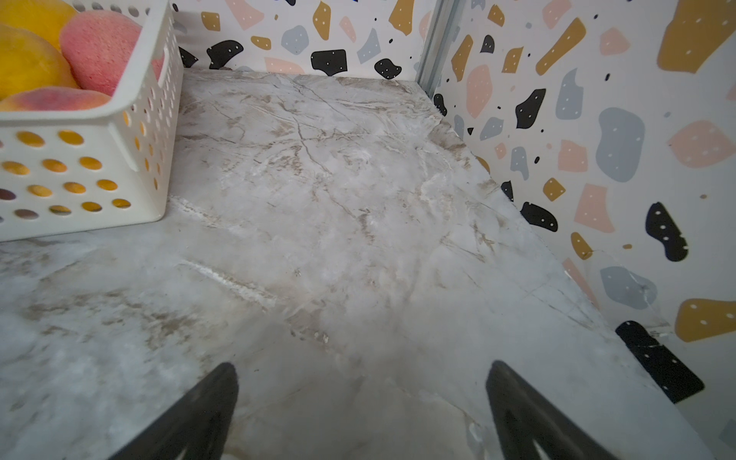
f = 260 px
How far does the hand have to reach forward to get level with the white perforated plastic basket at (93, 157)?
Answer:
~73mm
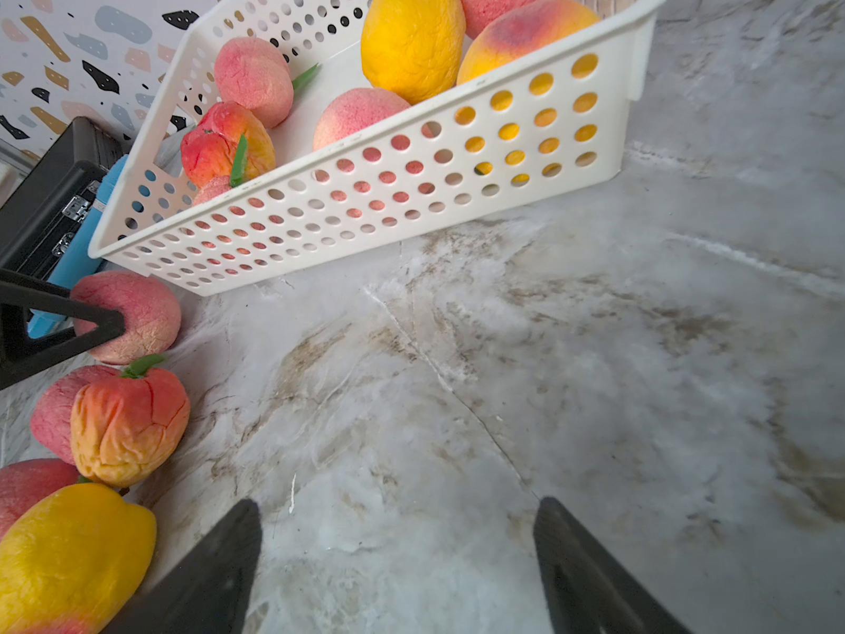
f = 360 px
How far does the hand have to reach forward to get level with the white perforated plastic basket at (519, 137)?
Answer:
~106mm
